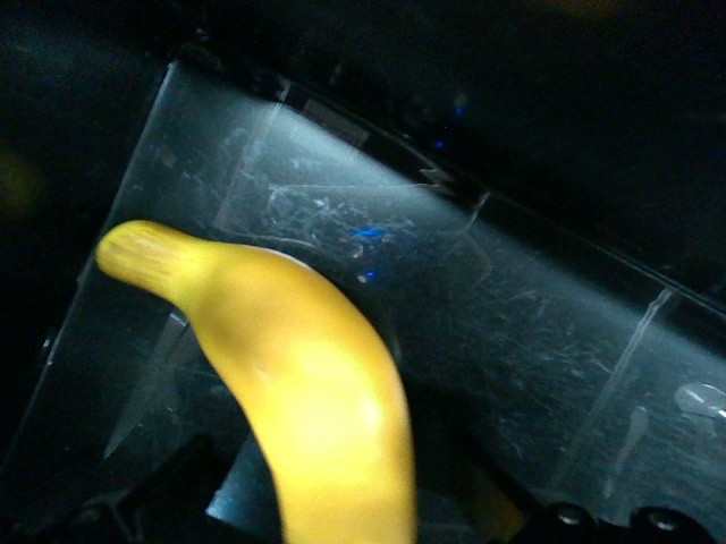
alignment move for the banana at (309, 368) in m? 0.004 left and 0.044 up
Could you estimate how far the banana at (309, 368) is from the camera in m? 0.108
